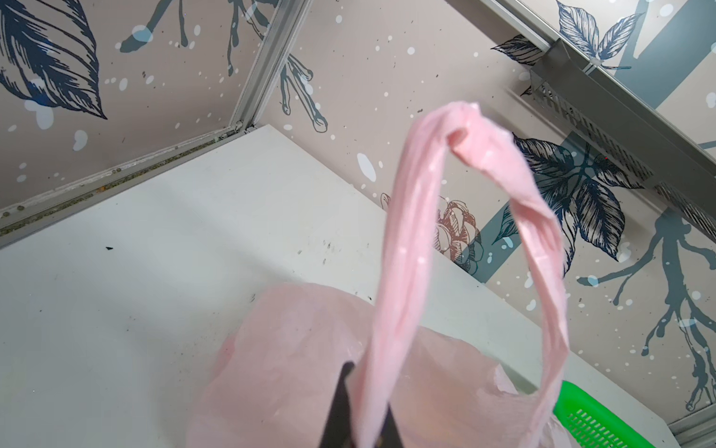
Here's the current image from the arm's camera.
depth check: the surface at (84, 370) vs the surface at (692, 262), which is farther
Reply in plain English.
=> For the surface at (84, 370) versus the surface at (692, 262), the deeper object is the surface at (692, 262).
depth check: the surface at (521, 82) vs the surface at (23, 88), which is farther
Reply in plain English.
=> For the surface at (521, 82) versus the surface at (23, 88), the deeper object is the surface at (521, 82).
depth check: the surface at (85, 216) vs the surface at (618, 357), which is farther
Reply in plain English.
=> For the surface at (85, 216) versus the surface at (618, 357), the deeper object is the surface at (618, 357).
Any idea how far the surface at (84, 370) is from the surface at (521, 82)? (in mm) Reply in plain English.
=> The surface at (84, 370) and the surface at (521, 82) sit about 689 mm from each other.
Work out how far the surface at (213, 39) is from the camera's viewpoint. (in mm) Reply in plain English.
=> The camera sees the surface at (213, 39) at a depth of 450 mm.
